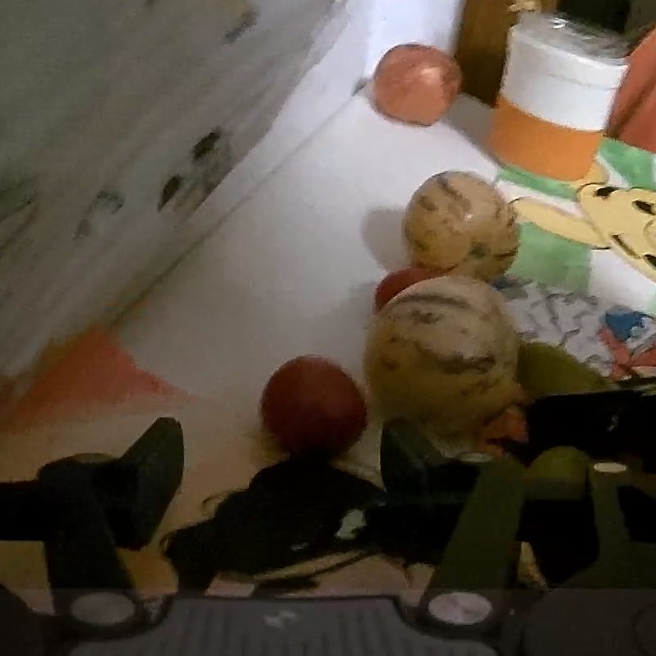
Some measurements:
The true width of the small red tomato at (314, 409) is 3 cm.
